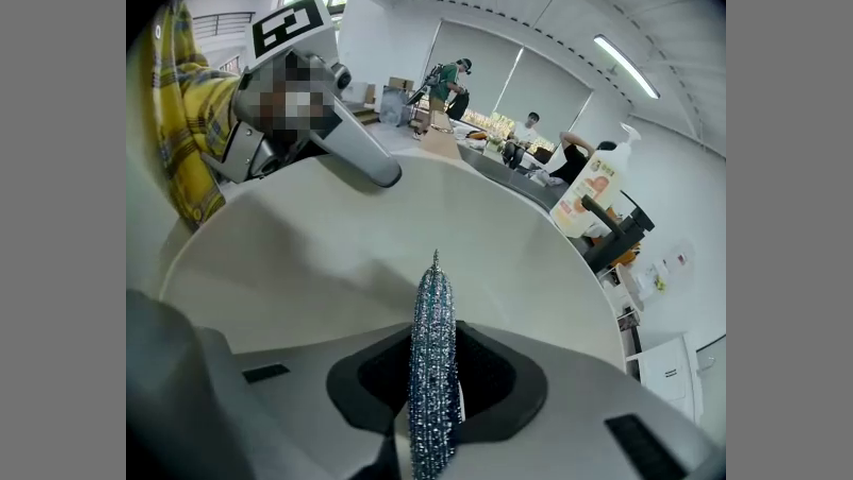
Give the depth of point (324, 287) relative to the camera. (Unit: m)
Roughly 0.132 m.
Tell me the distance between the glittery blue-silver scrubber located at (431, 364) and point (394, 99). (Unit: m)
Best guess: 3.775 m.
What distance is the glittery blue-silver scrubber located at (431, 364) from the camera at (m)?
0.068 m from the camera.
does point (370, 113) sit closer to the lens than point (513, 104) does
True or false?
False.
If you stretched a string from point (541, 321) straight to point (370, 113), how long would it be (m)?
roughly 4.181 m
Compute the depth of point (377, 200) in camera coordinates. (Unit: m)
Somewhere near 0.150 m.
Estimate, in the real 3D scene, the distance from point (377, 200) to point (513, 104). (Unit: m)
approx 3.824 m
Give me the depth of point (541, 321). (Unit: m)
0.128 m.
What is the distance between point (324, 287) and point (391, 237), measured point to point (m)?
Somewhere around 0.080 m.
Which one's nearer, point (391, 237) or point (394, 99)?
Point (391, 237), I think.
